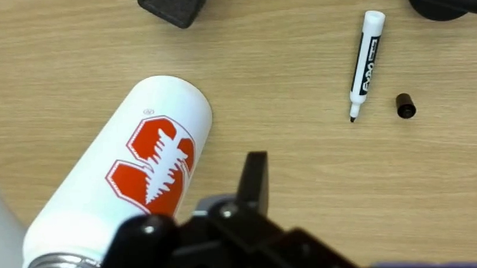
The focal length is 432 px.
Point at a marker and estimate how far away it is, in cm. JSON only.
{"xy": [366, 59], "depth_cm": 40.2}
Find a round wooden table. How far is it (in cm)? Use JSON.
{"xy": [287, 42], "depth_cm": 41.4}
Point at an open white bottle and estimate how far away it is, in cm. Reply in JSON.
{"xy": [98, 183], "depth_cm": 30.1}
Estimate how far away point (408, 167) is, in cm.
49.1
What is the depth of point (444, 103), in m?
0.444
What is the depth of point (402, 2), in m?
0.390
